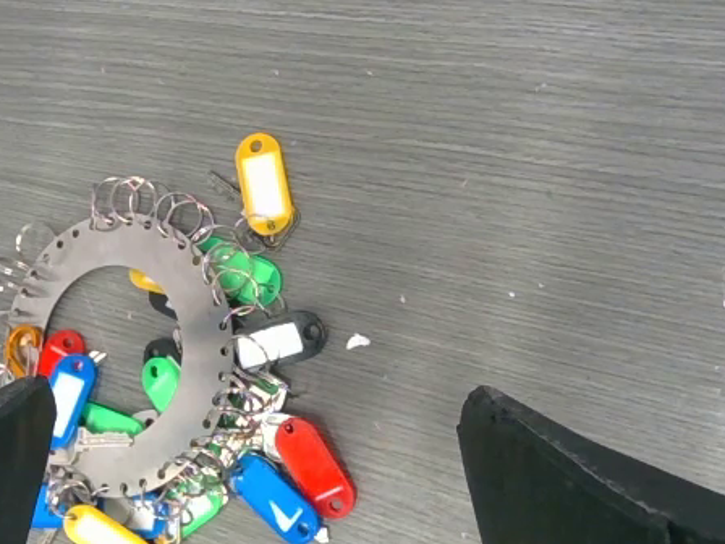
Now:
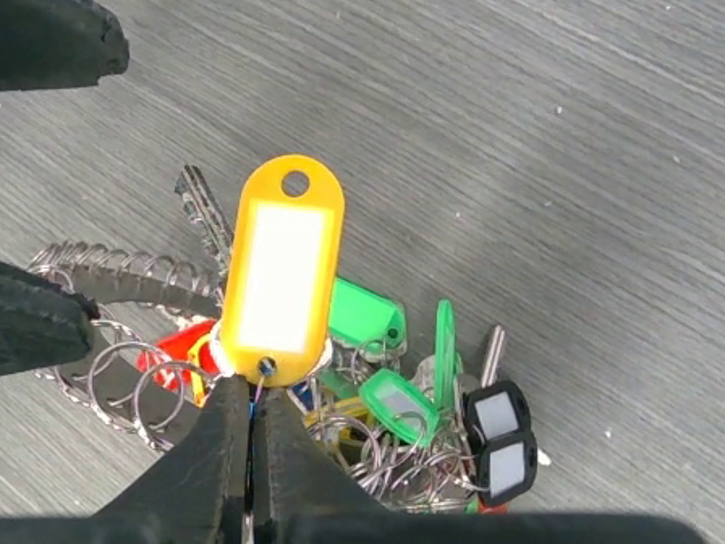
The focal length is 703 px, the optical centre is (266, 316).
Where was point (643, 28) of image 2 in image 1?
out of view
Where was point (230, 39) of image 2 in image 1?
[34, 119]
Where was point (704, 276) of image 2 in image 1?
[422, 148]
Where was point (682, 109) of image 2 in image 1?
[359, 36]
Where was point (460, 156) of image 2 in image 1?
[220, 134]
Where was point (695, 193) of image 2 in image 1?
[391, 91]
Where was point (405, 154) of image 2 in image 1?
[181, 150]
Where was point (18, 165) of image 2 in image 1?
out of view
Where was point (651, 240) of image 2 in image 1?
[375, 138]
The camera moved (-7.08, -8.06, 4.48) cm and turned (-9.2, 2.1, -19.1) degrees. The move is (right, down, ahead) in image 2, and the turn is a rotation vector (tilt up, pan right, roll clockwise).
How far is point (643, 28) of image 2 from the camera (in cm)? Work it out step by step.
Same point in image 1: out of view, so can't triangulate
Depth by eye ≈ 25.2 cm
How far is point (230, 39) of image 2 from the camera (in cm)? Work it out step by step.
Same point in image 1: (34, 119)
Lens distortion: small
Corrected for the turn = (34, 119) rotated by (9.2, -2.1, 19.1) degrees = (92, -88)
Shift in x = 92 - 230 = -138 px
Pixels from centre = 92 - 266 = -174 px
Depth = (focal length · move right - pixels from centre · move ahead) / shift = (703 · (-7.08) - (-174) · 4.48) / (-138) = (-4977.24 - (-779.52)) / (-138) = -4197.72 / (-138) = 30.4 cm
